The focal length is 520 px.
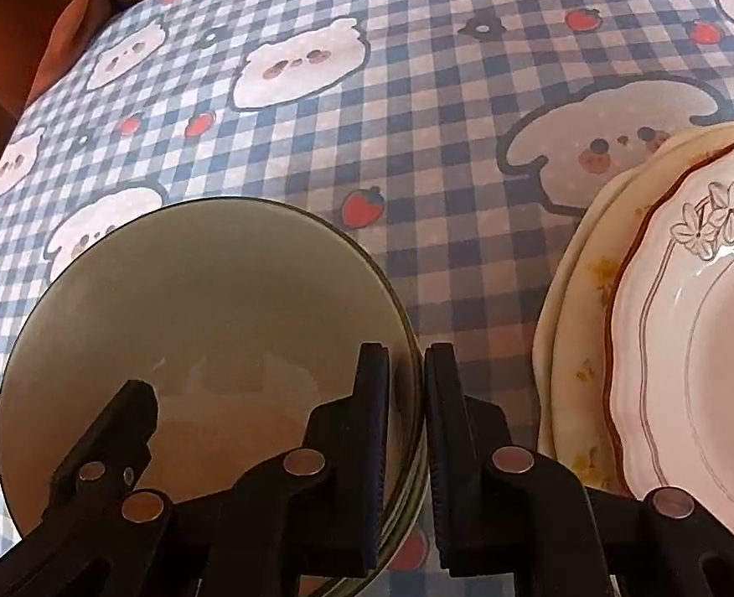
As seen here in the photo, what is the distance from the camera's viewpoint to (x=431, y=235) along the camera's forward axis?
9.37 inches

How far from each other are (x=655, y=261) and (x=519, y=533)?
11.5 centimetres

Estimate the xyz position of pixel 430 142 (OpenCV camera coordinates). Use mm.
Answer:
(33, -81, 259)

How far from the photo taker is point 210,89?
1.121 feet

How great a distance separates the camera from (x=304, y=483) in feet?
0.25

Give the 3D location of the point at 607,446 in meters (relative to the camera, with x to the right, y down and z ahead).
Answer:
(0.071, 0.046, 0.139)

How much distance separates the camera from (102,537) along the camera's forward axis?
6.3 centimetres

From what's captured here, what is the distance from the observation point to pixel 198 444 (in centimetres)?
15.0

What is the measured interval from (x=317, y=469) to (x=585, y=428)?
0.326 feet

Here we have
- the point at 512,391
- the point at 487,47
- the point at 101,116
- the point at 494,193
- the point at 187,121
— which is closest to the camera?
the point at 512,391

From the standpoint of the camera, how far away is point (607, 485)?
13.5 centimetres

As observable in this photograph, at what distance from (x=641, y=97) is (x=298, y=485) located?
0.827 feet

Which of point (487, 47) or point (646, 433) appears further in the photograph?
point (487, 47)

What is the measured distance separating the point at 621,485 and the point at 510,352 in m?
0.08

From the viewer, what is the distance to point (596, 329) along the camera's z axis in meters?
0.15

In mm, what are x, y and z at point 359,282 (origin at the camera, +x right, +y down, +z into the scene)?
(-2, -4, 128)

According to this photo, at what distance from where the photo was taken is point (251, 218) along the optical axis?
0.14 m

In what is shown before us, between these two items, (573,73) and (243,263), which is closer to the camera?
(243,263)

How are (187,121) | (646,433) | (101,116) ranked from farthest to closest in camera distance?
(101,116), (187,121), (646,433)

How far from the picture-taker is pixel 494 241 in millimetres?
226

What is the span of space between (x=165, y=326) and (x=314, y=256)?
55mm

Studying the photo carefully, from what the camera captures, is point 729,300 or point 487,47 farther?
point 487,47

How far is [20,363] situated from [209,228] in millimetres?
71
